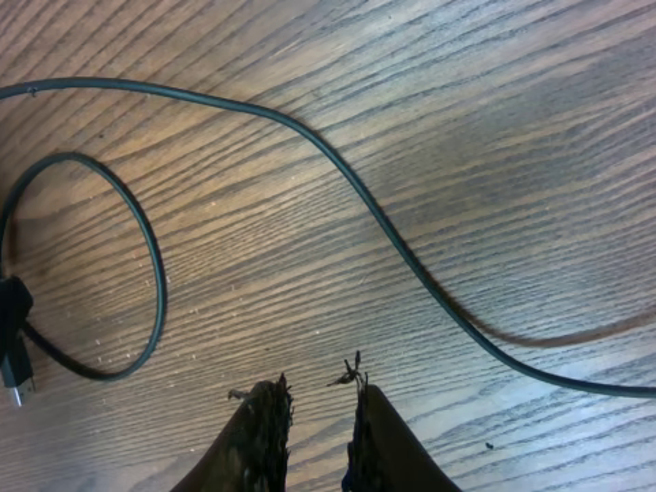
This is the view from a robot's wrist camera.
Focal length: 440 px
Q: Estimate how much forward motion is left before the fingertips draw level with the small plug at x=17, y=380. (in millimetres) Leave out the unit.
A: 124
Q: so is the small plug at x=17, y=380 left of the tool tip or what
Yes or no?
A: yes
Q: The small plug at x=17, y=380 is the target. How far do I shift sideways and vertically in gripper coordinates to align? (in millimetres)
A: left: 179, down: 105
